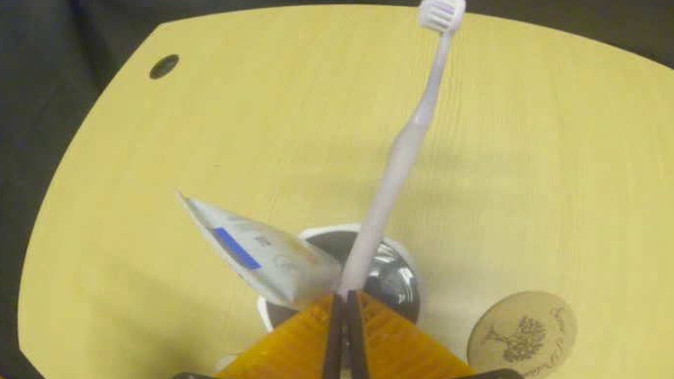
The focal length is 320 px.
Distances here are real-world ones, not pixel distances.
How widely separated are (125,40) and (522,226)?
0.832 meters

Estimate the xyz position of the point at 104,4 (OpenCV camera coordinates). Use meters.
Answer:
(-0.508, -0.471, 0.447)

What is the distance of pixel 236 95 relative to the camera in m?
0.342

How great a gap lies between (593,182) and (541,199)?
6.2 centimetres

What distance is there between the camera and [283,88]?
0.331m

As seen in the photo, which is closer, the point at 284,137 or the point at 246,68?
the point at 284,137

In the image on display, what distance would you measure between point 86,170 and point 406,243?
0.428 metres

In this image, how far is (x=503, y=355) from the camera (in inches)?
6.71

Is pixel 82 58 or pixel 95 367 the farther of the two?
pixel 82 58

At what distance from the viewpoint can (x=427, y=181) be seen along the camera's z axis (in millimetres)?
246

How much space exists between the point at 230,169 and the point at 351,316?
211mm

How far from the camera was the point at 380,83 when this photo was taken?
308 millimetres

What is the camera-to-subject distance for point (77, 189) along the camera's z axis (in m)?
0.335

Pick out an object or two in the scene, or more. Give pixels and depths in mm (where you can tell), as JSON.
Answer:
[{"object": "white cup", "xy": [394, 278]}, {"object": "toothpaste tube", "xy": [258, 253]}, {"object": "round cork coaster", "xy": [524, 331], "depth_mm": 174}, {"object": "pale pink toothbrush", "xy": [404, 146], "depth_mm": 155}, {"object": "wooden desk", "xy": [560, 141], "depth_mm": 236}]

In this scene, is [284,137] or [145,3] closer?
[284,137]

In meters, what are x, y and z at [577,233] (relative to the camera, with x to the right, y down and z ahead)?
(0.187, 0.036, 0.198)

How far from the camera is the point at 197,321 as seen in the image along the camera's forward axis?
229 millimetres

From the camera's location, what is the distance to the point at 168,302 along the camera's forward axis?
241mm
